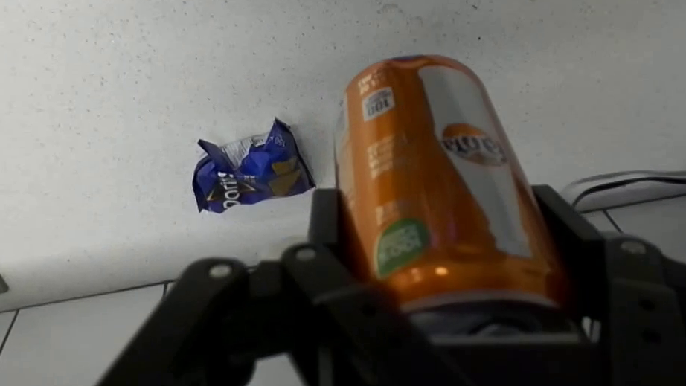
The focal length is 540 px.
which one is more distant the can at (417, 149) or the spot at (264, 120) The spot at (264, 120).
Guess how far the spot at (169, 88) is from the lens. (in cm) Approx. 56.1 centimetres.
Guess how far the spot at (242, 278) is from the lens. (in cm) Approx. 11.5 centimetres.
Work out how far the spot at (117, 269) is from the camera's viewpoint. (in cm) Approx. 71.6 centimetres.
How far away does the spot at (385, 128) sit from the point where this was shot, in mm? Approx. 153 millimetres.
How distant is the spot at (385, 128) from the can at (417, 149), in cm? Approx. 1.4 centimetres.
